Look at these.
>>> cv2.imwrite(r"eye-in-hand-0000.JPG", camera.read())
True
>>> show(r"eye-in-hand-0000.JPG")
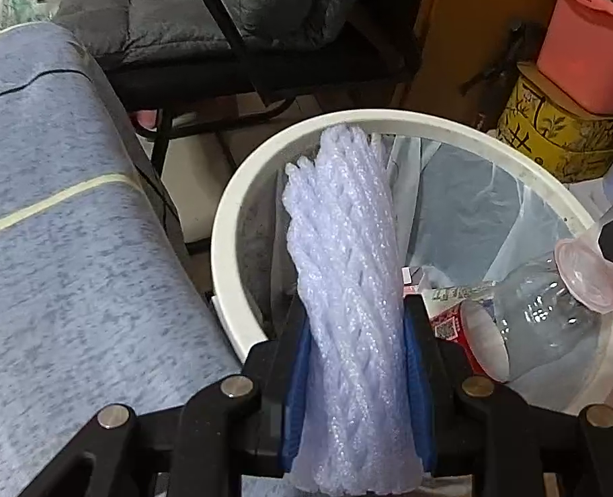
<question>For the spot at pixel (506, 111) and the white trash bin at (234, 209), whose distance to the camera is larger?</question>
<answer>spot at pixel (506, 111)</answer>
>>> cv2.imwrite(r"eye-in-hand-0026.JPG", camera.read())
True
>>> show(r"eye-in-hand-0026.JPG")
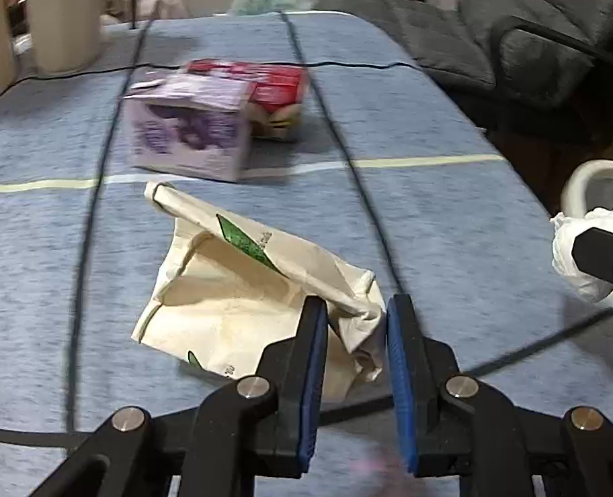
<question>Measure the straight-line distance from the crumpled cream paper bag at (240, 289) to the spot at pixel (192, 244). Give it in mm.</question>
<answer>21</answer>
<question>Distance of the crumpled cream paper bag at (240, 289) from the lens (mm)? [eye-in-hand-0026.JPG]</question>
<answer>126</answer>
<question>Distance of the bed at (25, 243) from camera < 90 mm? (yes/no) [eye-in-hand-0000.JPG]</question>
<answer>no</answer>
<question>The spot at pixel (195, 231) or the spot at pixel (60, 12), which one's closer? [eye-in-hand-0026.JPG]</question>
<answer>spot at pixel (195, 231)</answer>
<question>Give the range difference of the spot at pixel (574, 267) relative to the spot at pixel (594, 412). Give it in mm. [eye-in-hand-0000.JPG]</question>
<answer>99</answer>
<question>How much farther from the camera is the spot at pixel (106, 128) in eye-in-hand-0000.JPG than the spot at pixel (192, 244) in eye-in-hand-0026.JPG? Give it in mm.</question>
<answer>124</answer>
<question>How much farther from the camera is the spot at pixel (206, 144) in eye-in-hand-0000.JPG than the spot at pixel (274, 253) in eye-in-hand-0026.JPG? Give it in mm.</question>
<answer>899</answer>
